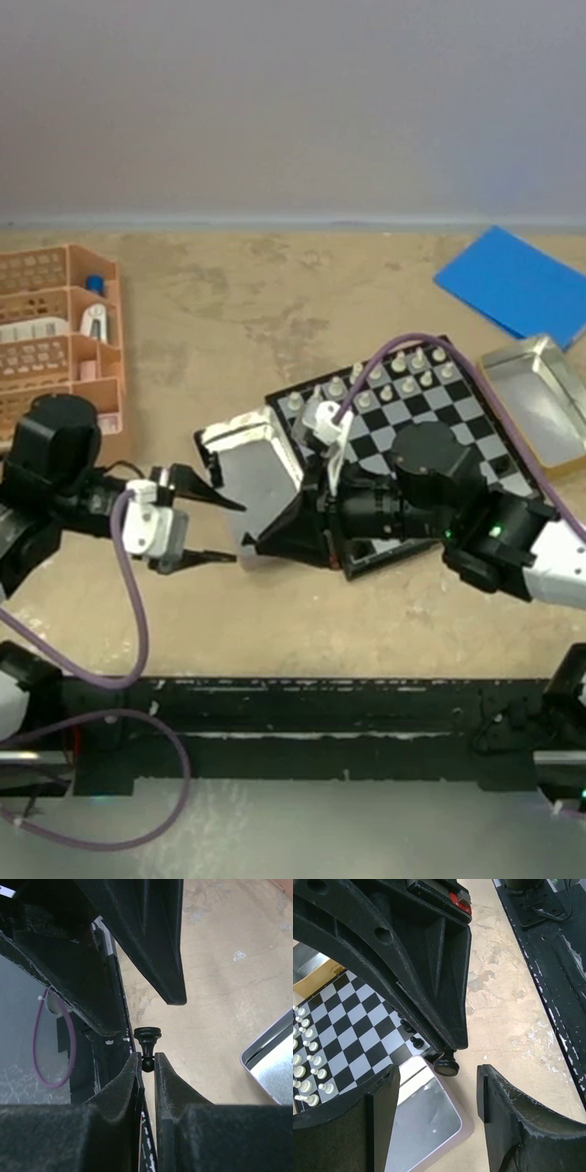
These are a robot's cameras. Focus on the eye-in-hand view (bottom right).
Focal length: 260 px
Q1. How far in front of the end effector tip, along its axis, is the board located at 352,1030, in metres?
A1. 0.213 metres

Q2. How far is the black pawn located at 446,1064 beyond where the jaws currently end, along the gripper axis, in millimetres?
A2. 7 millimetres

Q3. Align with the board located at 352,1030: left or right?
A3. left

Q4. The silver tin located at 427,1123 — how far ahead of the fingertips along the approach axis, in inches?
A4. 2.3 inches

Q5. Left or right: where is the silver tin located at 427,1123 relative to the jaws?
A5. left

